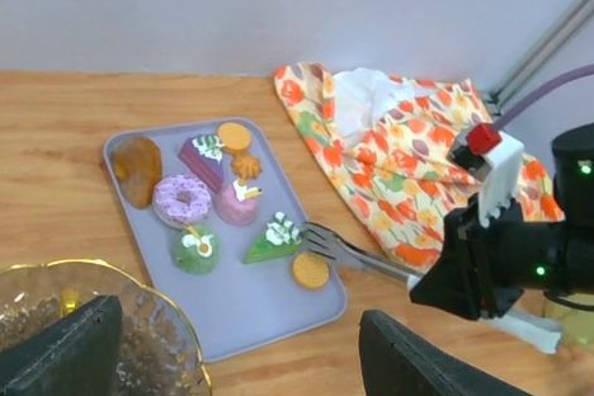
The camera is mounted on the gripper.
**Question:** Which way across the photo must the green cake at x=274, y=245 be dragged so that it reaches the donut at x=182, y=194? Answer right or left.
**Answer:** Left.

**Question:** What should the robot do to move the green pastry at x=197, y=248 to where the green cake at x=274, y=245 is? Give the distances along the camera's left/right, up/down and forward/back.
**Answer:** 8.7 centimeters to the right, 0.3 centimeters up, 3.8 centimeters forward.

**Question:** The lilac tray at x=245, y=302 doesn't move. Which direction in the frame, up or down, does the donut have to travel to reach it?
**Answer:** Down.

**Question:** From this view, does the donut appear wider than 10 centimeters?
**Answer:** No.

